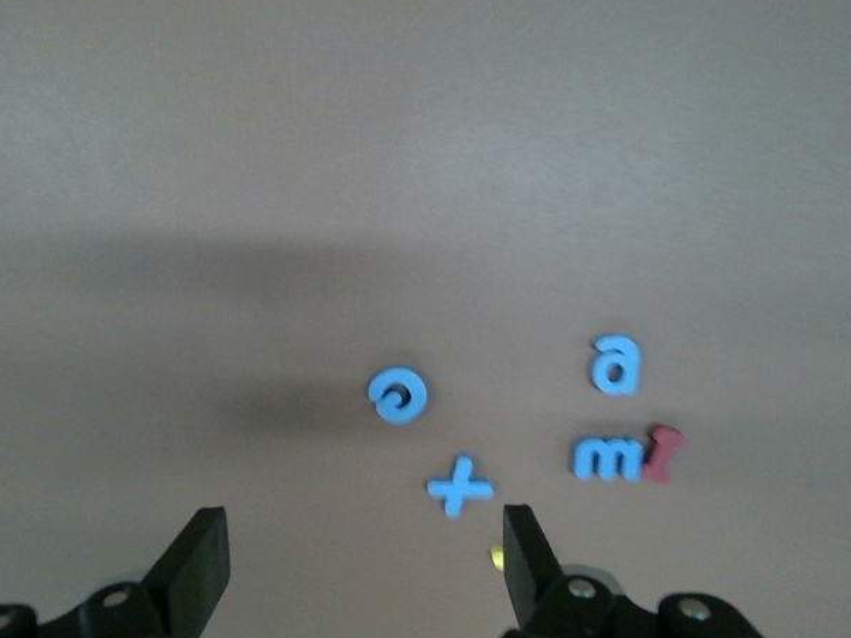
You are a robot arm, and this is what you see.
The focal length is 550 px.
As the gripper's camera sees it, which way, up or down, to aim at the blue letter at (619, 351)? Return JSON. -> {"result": "up"}
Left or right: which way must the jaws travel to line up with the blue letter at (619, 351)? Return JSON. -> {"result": "right"}
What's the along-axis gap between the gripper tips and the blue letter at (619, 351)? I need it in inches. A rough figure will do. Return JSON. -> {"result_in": 6}
